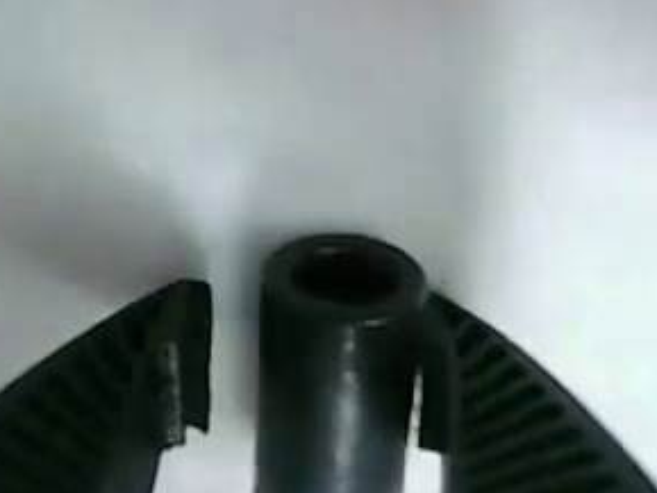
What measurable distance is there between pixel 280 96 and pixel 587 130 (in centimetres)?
3.0

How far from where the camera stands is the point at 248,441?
0.398ft

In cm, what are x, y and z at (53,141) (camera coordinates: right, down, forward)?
(-2.7, -1.0, 10.0)

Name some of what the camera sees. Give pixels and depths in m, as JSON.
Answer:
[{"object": "upright sleeve", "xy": [337, 403], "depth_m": 0.109}]

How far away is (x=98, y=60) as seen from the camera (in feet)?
0.313

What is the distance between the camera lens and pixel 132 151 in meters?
0.101

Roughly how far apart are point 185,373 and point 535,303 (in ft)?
0.125

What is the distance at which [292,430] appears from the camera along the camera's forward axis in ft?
0.368

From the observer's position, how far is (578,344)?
11.3 cm

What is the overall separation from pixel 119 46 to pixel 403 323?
1.56 inches

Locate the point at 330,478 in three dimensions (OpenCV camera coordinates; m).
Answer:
(0.000, 0.025, 0.114)

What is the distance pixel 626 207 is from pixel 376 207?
2.5 cm

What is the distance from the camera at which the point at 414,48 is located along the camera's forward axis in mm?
95

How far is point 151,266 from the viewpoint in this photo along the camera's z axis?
10.8 cm

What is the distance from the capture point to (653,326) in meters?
0.112
